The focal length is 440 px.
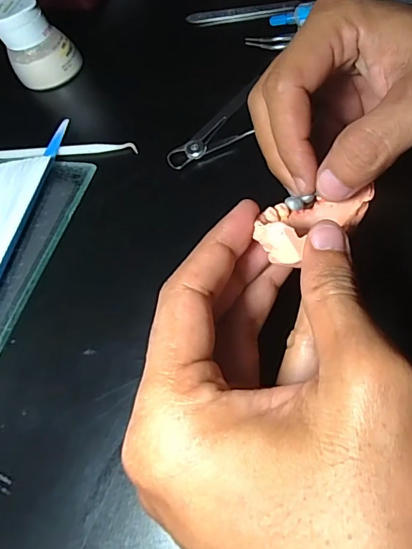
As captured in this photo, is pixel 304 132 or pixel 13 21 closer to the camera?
pixel 304 132

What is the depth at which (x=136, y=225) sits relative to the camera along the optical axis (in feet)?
0.935

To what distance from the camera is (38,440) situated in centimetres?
25.1

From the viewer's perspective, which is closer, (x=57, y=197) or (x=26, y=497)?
(x=26, y=497)

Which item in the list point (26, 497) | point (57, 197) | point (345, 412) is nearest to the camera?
point (345, 412)

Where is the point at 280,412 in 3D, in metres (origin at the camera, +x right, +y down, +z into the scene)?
(0.023, 0.034, 0.135)

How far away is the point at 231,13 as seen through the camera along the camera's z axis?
1.118ft

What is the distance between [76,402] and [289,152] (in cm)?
15.9

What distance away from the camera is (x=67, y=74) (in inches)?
13.91

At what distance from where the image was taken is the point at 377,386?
0.120m

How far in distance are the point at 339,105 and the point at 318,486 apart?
0.173m

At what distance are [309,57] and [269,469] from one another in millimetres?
140

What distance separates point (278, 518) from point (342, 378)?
0.033 metres

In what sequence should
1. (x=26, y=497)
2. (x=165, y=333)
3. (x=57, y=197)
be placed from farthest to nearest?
(x=57, y=197) > (x=26, y=497) > (x=165, y=333)

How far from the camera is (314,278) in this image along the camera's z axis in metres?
0.155

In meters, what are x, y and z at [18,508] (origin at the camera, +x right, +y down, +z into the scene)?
(-0.071, 0.088, 0.242)

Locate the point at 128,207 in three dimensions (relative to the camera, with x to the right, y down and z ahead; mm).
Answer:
(-45, -49, 291)

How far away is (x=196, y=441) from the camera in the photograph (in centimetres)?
13.1

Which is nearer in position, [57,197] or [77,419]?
[77,419]

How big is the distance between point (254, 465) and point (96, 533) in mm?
124

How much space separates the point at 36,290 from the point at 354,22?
224 mm

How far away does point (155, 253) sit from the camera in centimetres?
27.4

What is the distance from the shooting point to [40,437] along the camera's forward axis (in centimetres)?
25.1
